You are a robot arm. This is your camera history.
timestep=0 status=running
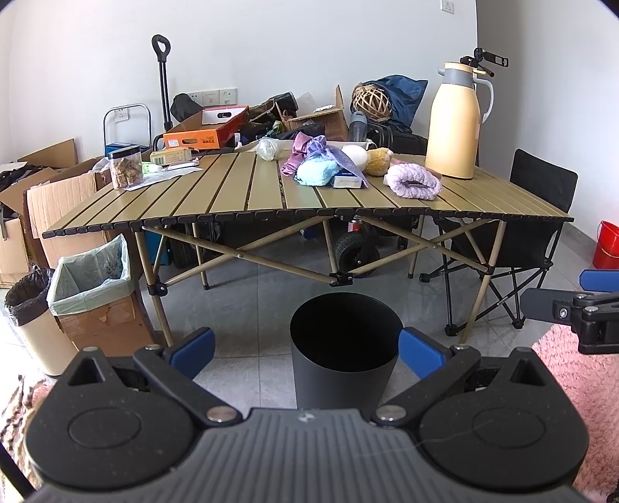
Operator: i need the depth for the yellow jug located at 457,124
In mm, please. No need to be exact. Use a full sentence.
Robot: The yellow jug located at 457,124 sits 601 millimetres from the camera.
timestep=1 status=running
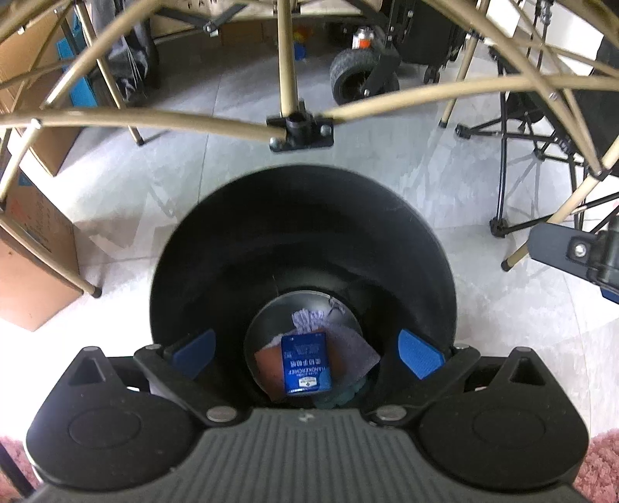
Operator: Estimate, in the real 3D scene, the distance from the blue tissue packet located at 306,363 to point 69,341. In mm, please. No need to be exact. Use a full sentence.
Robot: Taking depth into account, the blue tissue packet located at 306,363 and point 69,341 are 495 millimetres apart.
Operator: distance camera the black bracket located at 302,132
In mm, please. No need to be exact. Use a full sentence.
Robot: Along the camera's viewing axis, the black bracket located at 302,132 is 197 millimetres out.
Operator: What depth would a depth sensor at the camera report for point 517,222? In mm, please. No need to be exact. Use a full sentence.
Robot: Relative to the camera, point 517,222 sits at a depth of 548 millimetres.
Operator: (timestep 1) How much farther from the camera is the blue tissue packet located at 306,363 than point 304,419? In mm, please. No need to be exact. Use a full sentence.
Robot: Seen from the camera, the blue tissue packet located at 306,363 lies further off than point 304,419 by about 267 millimetres.
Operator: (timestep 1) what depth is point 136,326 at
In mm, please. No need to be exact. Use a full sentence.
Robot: The z-distance from the camera to point 136,326 is 445 millimetres.
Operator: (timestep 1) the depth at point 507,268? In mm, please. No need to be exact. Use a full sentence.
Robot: Measured from the camera, point 507,268 is 483 millimetres away.
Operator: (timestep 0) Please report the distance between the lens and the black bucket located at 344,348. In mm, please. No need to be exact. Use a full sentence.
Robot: By my estimate, the black bucket located at 344,348 is 688 millimetres from the camera.
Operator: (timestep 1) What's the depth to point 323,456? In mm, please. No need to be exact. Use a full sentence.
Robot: In camera coordinates, point 323,456 has a depth of 47 millimetres.
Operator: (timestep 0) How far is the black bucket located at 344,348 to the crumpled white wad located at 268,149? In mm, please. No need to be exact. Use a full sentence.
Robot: In the real scene, the black bucket located at 344,348 and the crumpled white wad located at 268,149 are separated by 543 millimetres, point to point.
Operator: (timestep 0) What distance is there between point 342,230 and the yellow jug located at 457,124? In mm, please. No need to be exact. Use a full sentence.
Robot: The yellow jug located at 457,124 lies at a distance from point 342,230 of about 923 millimetres.
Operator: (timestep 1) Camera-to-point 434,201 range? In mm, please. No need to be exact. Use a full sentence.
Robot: Along the camera's viewing axis, point 434,201 is 563 millimetres out.
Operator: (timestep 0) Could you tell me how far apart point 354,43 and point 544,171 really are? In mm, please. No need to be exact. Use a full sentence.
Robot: Point 544,171 lies at a distance from point 354,43 of about 1094 millimetres.
